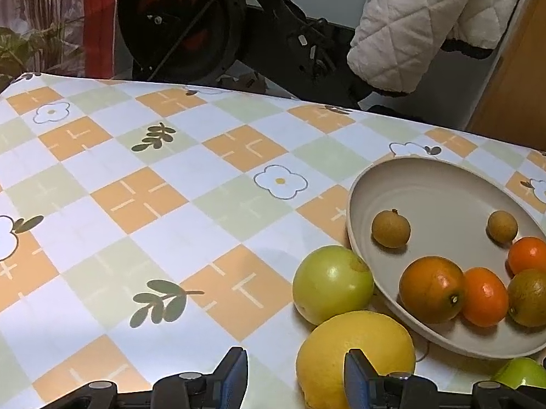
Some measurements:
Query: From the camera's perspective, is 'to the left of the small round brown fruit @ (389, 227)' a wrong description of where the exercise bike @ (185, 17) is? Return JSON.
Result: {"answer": "no"}
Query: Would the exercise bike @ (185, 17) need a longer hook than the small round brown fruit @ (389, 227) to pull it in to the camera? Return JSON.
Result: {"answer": "yes"}
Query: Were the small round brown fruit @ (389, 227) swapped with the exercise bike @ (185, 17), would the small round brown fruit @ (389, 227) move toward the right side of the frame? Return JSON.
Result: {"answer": "no"}
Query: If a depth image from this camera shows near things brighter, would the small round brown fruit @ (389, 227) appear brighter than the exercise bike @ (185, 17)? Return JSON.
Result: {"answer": "yes"}
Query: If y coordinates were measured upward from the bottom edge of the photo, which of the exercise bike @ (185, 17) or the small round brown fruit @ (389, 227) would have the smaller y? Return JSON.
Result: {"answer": "the small round brown fruit"}
